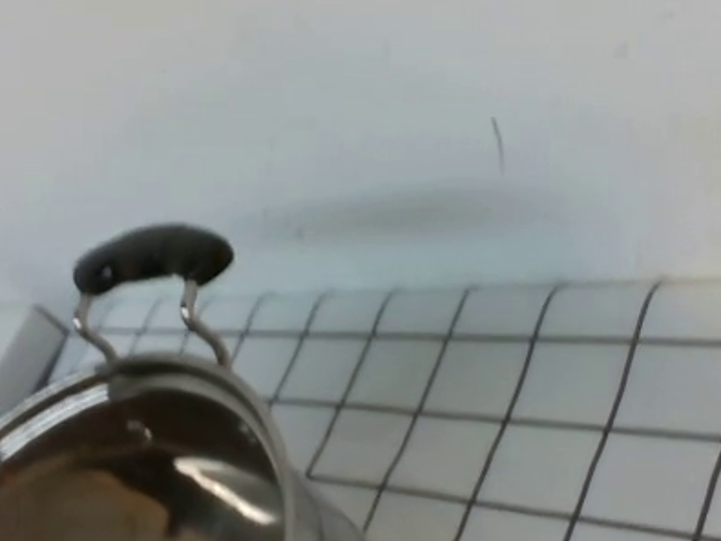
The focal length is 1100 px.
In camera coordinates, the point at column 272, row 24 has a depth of 45.0 centimeters.
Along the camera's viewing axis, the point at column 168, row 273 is 40.9 centimeters out.
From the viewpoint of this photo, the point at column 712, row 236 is 45.5 centimeters away.
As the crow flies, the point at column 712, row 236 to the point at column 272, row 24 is 19.7 centimeters.
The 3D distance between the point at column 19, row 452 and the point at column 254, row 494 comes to 9.7 centimeters.
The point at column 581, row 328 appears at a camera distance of 49.7 centimeters.
